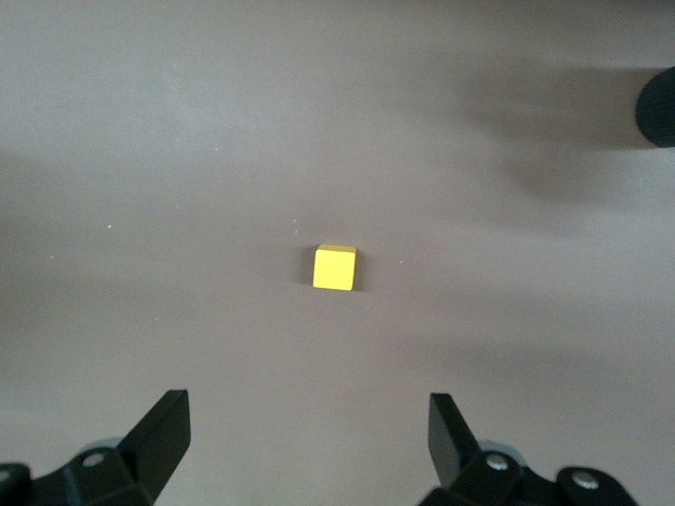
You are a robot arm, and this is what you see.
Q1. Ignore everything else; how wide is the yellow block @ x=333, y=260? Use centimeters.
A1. Around 5.0 cm, I'd say.

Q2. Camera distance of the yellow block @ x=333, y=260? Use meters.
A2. Its depth is about 0.520 m.

